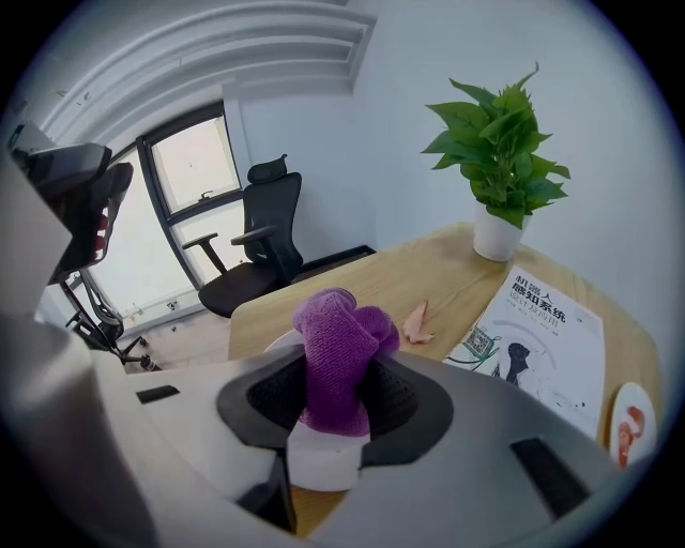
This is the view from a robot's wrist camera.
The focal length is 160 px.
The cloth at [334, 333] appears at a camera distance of 7.8 cm.
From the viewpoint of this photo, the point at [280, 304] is 23.5 cm away.
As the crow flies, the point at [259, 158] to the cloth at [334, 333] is 149.8 cm.
